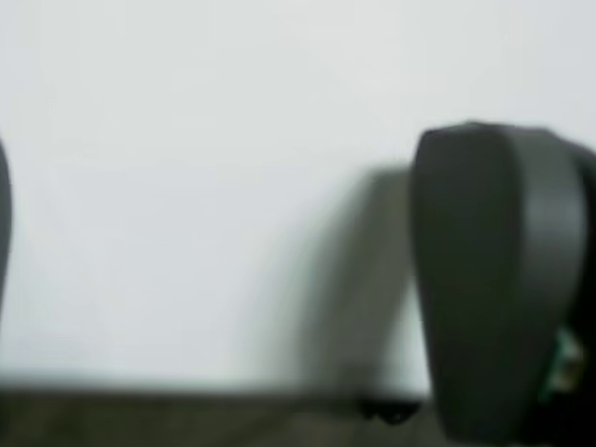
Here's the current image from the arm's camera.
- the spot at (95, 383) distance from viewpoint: 14cm
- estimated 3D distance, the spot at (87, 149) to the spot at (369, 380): 7cm
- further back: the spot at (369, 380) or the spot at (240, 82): the spot at (369, 380)
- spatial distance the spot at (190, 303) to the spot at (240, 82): 4cm
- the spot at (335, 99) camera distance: 12cm
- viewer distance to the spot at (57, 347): 13cm
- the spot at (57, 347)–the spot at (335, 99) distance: 6cm
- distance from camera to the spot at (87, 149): 12cm
